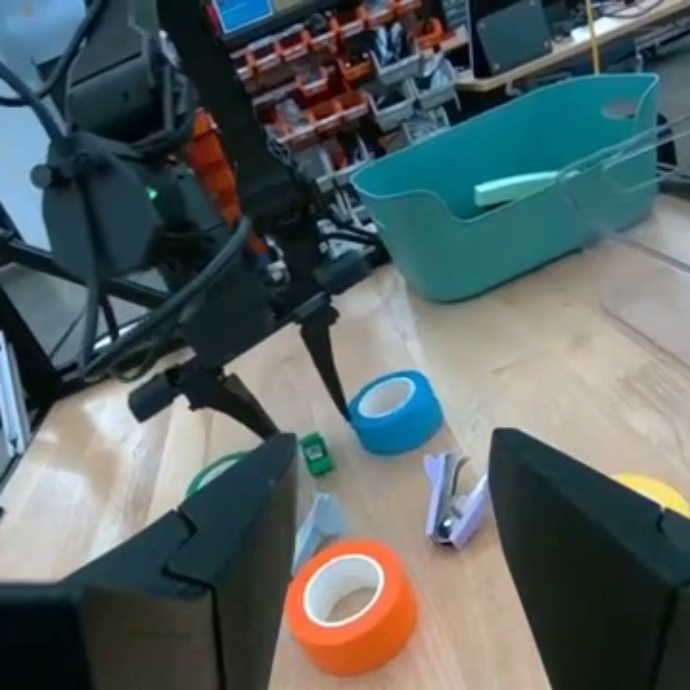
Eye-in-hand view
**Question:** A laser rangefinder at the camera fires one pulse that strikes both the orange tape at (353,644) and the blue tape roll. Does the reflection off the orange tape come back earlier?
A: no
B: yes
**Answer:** B

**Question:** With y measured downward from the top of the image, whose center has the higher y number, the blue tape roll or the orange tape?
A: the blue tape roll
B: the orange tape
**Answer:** B

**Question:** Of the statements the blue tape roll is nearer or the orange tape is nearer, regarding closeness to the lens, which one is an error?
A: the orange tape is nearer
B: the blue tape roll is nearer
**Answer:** B

